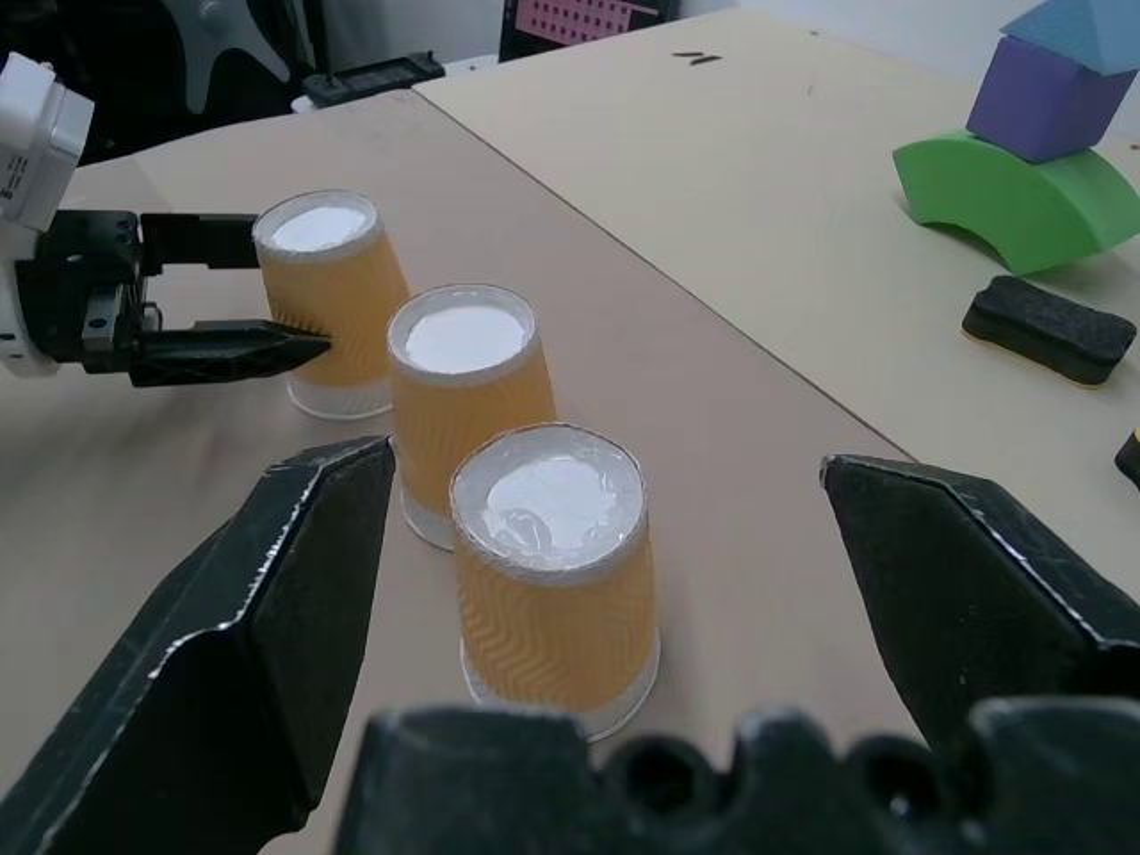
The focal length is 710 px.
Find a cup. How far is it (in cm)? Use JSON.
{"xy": [330, 266], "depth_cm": 28.3}
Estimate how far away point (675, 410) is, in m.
0.33
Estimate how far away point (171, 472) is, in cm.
31.2
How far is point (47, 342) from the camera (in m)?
0.27
